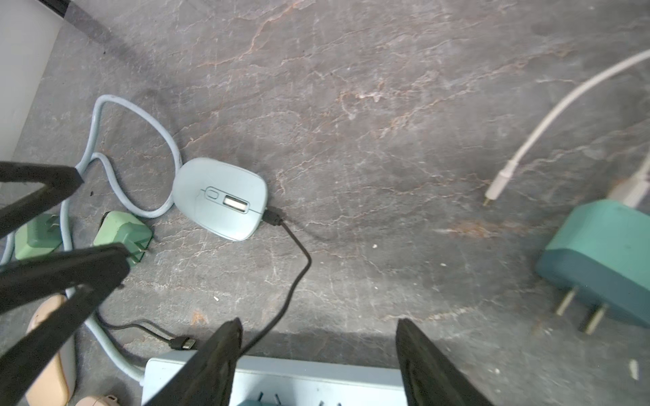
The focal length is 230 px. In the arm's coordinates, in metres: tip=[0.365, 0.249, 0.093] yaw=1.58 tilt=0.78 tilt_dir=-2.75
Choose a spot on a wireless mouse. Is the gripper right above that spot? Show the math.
Wireless mouse: pixel (220, 193)
Where the gripper would land: (356, 302)
Offset right in the picture ≈ -0.105 m
Offset up in the picture ≈ 0.077 m
Picture right, in the arm's axes = (cos(yaw), sin(yaw)) = (cos(1.58), sin(1.58)) = (-0.009, 1.000)
Picture up, in the arm's axes = (-sin(yaw), cos(yaw)) = (-1.000, -0.009)
Move = offset right × picture right + offset up × picture up = -0.105 × (-0.009, 1.000) + 0.077 × (-1.000, -0.009) = (-0.076, -0.106) m
Target = tip + move = (0.365, 0.249) + (-0.076, -0.106) = (0.289, 0.143) m
Distance to move = √((-0.076)² + (-0.106)²) = 0.130 m
Lined up (within 0.02 m)? 0.130 ≥ 0.02, so no
